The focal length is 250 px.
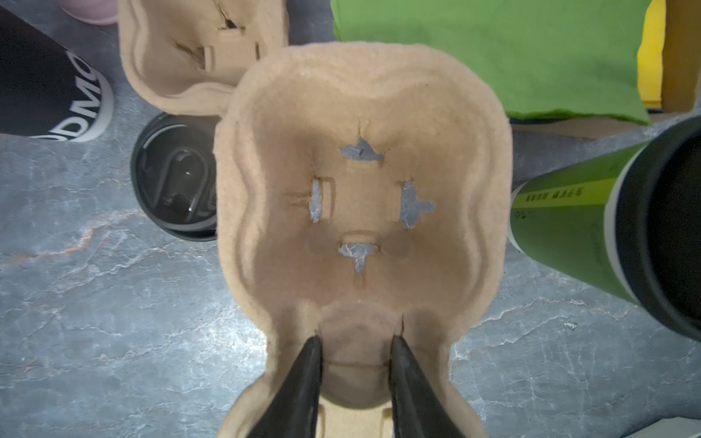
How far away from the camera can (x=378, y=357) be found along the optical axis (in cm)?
8.1

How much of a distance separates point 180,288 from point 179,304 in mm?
13

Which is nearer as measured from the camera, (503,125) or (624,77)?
(503,125)

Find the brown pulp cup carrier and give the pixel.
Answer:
(360, 190)

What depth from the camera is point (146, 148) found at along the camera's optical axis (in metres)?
0.160

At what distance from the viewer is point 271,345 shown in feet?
0.295

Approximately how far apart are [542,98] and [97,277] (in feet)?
1.192

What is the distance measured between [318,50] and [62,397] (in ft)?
1.097

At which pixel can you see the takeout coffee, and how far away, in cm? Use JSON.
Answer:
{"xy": [561, 227], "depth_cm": 13.8}

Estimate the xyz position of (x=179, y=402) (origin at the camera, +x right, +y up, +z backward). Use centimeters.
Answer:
(-14.9, -15.3, -20.9)

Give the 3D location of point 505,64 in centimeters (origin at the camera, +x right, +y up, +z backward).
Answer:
(9.7, 8.8, -15.8)

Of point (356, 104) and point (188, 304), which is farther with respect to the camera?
point (188, 304)

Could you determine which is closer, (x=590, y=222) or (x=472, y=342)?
(x=590, y=222)

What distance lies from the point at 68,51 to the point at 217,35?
0.105 meters

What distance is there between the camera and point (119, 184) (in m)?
0.208

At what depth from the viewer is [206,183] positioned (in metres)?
0.161

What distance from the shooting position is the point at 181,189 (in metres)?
0.161

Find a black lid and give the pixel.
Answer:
(667,227)

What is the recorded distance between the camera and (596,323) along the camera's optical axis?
0.673 feet

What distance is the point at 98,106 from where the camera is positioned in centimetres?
19.3
